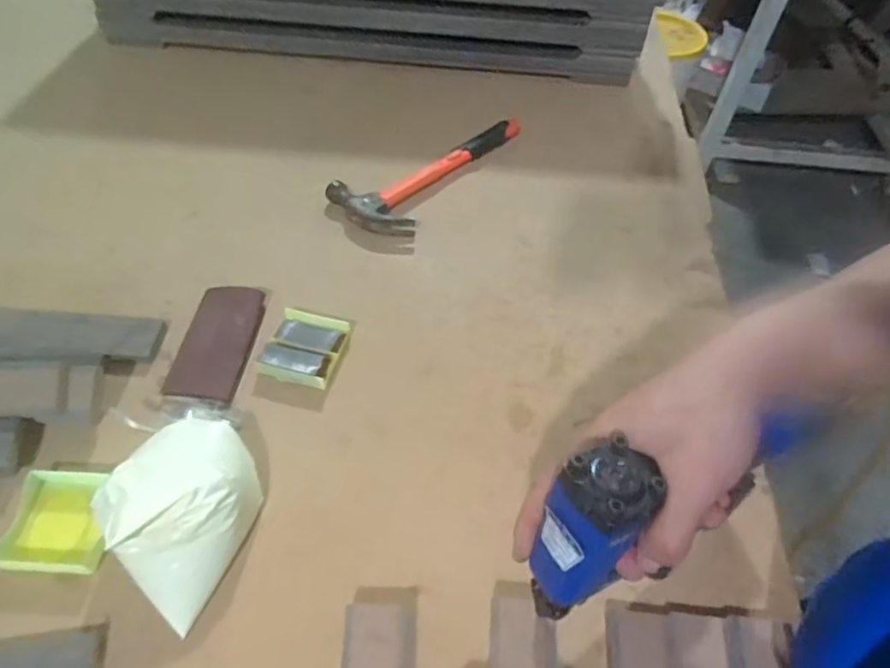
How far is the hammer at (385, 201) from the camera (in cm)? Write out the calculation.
Edges: (326, 197), (521, 128)
Actual size across the view ~ 23.6 cm
Size in pixels = sqrt((521 - 326)**2 + (197 - 128)**2) = 207 px
Focal length ~ 610 px
Depth = focal length * actual size / size in pixels = 610 * 23.6 / 207 = 69.5 cm
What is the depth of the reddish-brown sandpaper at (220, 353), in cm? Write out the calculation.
Edges: (238, 286), (195, 398)
Actual size across the view ~ 10.4 cm
Size in pixels = sqrt((238 - 195)**2 + (398 - 286)**2) = 120 px
Depth = focal length * actual size / size in pixels = 610 * 10.4 / 120 = 52.9 cm
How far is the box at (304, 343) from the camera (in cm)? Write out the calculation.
Edges: (316, 313), (290, 382)
Actual size across the view ~ 6.5 cm
Size in pixels = sqrt((316 - 290)**2 + (382 - 313)**2) = 74 px
Depth = focal length * actual size / size in pixels = 610 * 6.5 / 74 = 53.6 cm
